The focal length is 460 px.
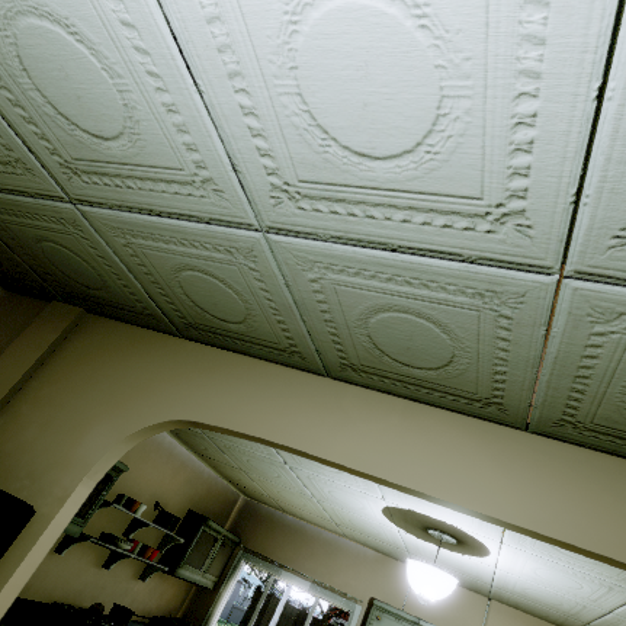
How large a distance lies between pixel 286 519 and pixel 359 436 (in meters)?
5.42

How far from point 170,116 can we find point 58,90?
1.41 feet

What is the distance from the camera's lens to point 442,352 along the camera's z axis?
5.82 feet

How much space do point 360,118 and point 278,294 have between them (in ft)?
3.13

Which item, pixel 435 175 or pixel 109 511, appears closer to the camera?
pixel 435 175

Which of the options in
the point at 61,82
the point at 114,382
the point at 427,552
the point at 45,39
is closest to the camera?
the point at 45,39

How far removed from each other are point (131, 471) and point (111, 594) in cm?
148

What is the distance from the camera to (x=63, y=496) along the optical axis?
242cm

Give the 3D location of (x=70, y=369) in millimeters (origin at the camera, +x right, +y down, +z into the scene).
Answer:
(-1470, 365, 3008)

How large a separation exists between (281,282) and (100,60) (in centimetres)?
89

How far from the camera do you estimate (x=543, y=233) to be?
1.16 meters

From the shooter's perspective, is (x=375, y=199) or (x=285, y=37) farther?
(x=375, y=199)

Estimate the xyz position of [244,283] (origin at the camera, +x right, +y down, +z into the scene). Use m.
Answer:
(-0.28, -0.12, 2.06)

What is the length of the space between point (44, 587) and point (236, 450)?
2188 mm

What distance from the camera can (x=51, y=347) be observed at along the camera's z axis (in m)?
3.14

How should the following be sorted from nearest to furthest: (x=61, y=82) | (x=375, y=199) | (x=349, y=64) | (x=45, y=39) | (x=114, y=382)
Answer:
1. (x=349, y=64)
2. (x=375, y=199)
3. (x=45, y=39)
4. (x=61, y=82)
5. (x=114, y=382)

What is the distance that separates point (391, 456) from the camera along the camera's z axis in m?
2.06

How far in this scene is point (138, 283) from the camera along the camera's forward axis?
2.57 meters

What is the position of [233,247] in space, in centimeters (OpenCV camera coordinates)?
(-30, -25, 188)

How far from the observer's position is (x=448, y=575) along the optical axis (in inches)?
143

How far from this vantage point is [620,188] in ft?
3.23

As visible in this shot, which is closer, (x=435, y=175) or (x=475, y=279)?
(x=435, y=175)

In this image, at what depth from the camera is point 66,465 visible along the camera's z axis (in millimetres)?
2540
